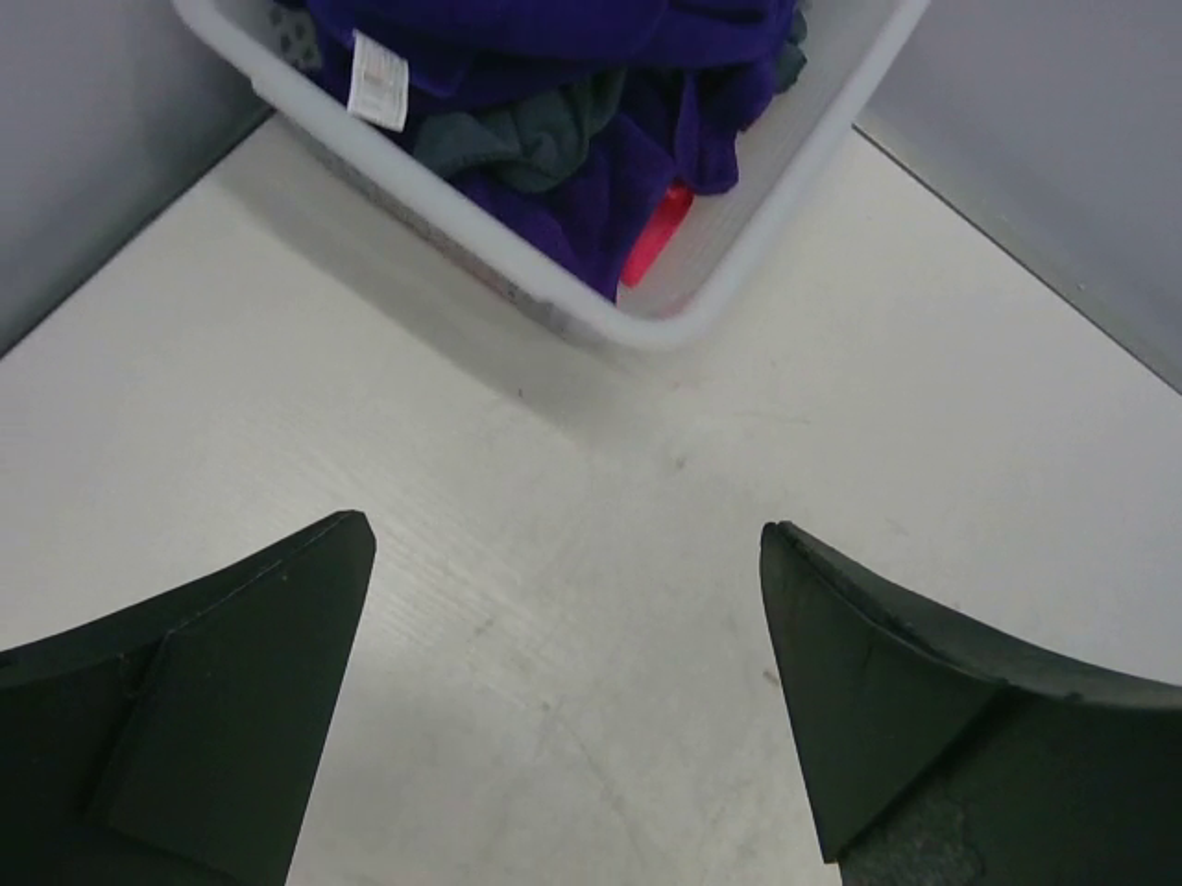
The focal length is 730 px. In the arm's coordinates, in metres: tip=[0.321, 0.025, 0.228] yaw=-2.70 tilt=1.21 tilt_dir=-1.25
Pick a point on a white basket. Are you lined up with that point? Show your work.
White basket: at (721, 244)
Where the gripper would land if it went straight down: (441, 615)
Error right in the picture ≈ 0.107 m
Error up in the picture ≈ 0.168 m
Picture right, in the arm's axes = (cos(yaw), sin(yaw)) = (cos(-2.70), sin(-2.70)) = (-0.904, -0.427)
Picture up, in the arm's axes = (-sin(yaw), cos(yaw)) = (0.427, -0.904)
Move = error right * picture right + error up * picture up = 0.107 * (-0.904, -0.427) + 0.168 * (0.427, -0.904) = (-0.025, -0.198) m
Goal = tip + move = (0.321, 0.025) + (-0.025, -0.198) = (0.296, -0.173) m
Distance to move = sqrt((-0.025)^2 + (-0.198)^2) = 0.200 m
Lined up (within 0.02 m)? 0.200 >= 0.02, so no
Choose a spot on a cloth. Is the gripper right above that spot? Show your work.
Cloth: at (530, 143)
Where the gripper would land if it went straight down: (441, 615)
Error right in the picture ≈ 0.015 m
Error up in the picture ≈ 0.207 m
Picture right, in the arm's axes = (cos(yaw), sin(yaw)) = (cos(-2.70), sin(-2.70)) = (-0.904, -0.427)
Picture up, in the arm's axes = (-sin(yaw), cos(yaw)) = (0.427, -0.904)
Move = error right * picture right + error up * picture up = 0.015 * (-0.904, -0.427) + 0.207 * (0.427, -0.904) = (0.075, -0.194) m
Goal = tip + move = (0.321, 0.025) + (0.075, -0.194) = (0.396, -0.169) m
Distance to move = sqrt(0.075^2 + (-0.194)^2) = 0.208 m
Lined up (within 0.02 m)? 0.208 >= 0.02, so no
